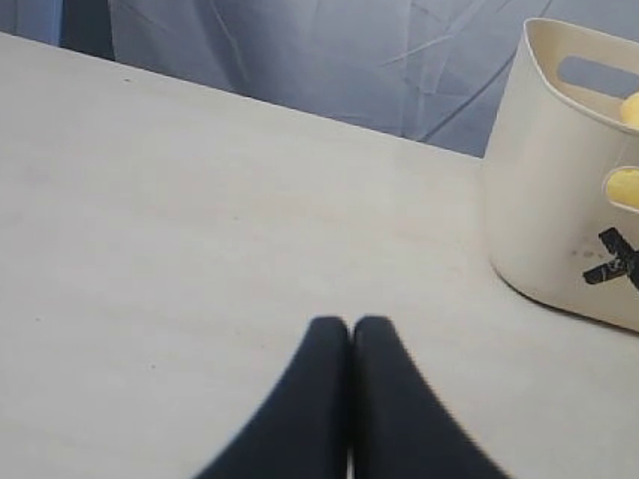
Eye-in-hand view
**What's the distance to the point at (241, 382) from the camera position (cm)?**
39.7 cm

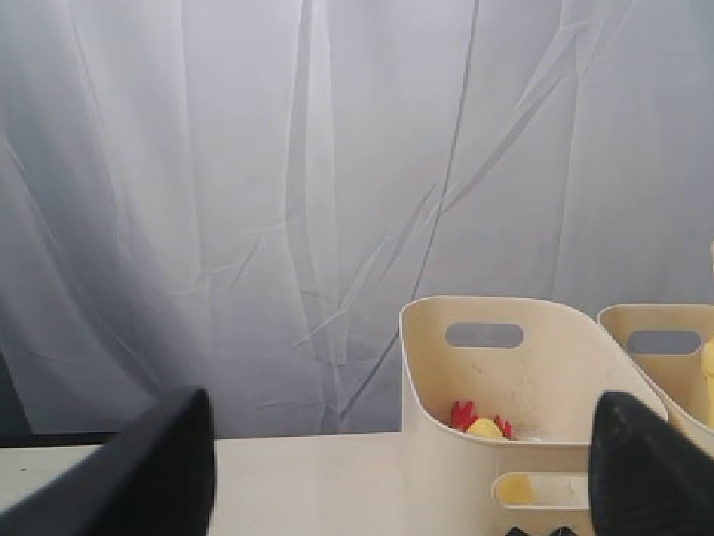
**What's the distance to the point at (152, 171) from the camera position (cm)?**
79.7 cm

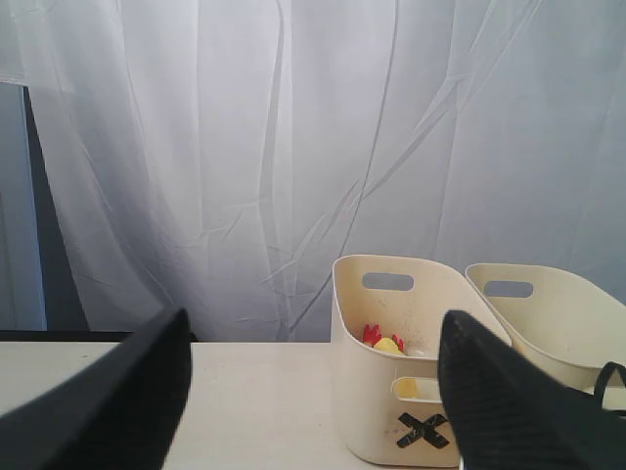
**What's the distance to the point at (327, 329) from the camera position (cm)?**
90.3 cm

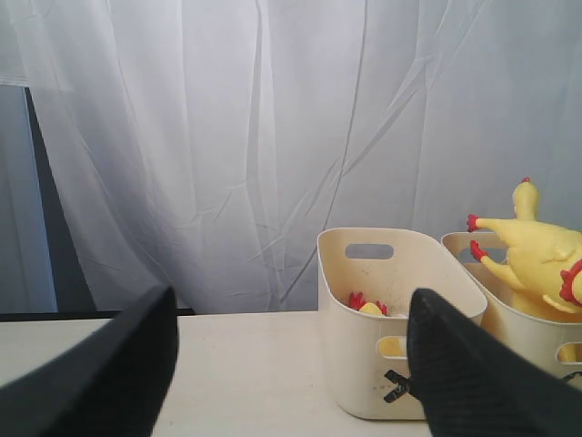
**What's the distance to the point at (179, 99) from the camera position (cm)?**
76.1 cm

